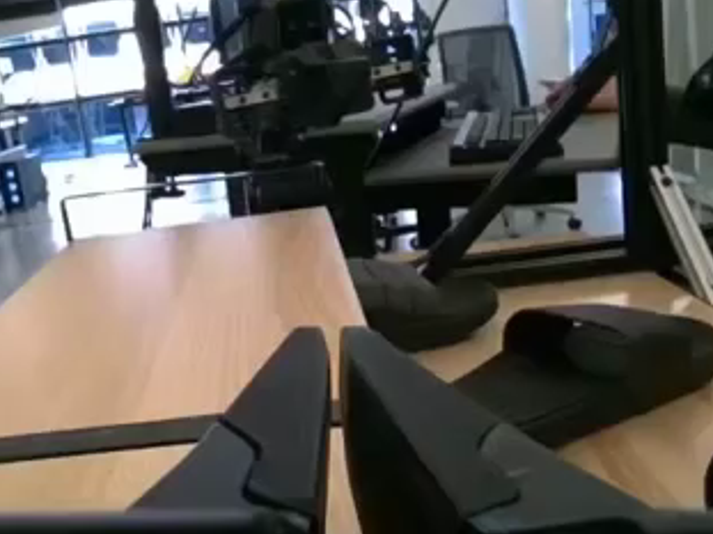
depth at the spot at pixel x=260, y=198 (centimeters) = 66.3
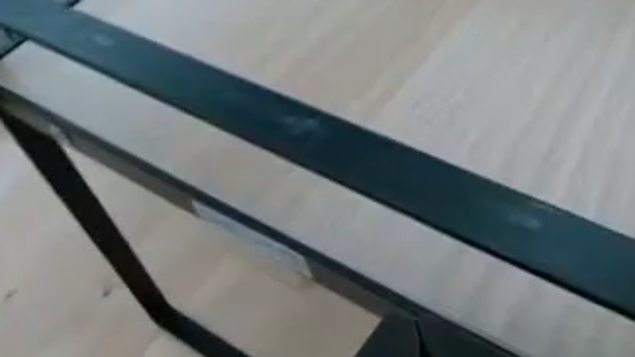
depth at the spot at pixel x=324, y=328 (centimeters) = 28.3
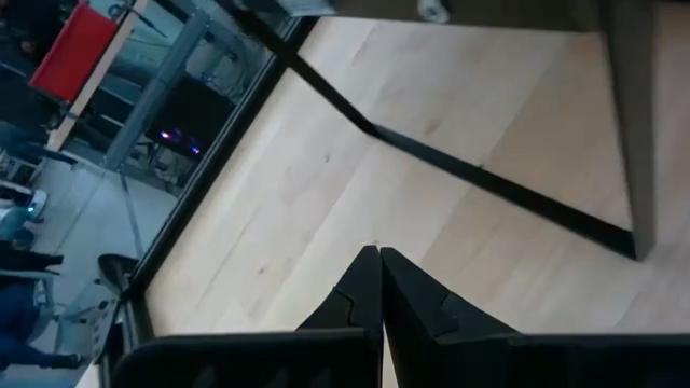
depth at the spot at pixel x=460, y=198 (centimeters) = 21.0
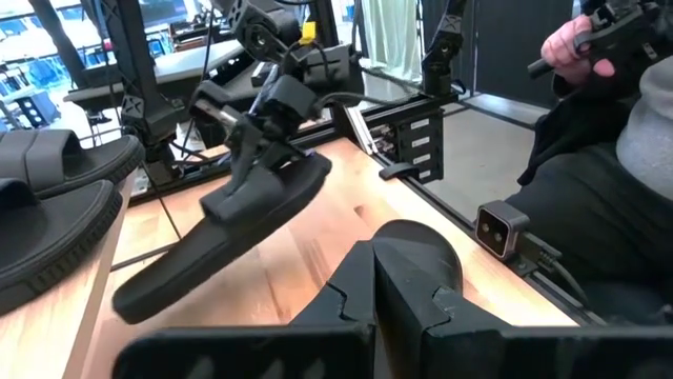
depth at the spot at pixel x=101, y=146 (centimeters) = 34.2
